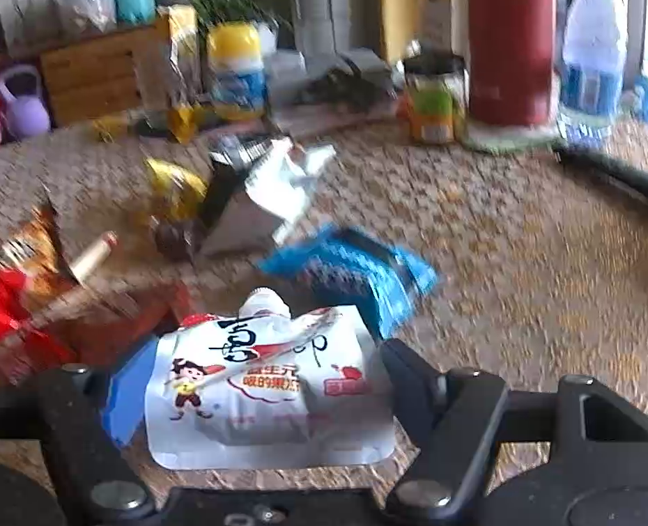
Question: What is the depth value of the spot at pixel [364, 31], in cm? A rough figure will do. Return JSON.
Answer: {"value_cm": 162}

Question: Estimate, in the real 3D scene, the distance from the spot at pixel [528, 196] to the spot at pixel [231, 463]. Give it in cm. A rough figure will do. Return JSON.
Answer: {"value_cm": 36}

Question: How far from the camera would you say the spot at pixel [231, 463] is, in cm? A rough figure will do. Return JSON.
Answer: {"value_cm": 12}

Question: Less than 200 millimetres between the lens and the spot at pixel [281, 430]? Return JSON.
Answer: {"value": true}

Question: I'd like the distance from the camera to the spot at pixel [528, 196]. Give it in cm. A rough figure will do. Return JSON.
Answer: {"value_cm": 41}

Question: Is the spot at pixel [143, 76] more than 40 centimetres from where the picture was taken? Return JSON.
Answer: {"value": true}

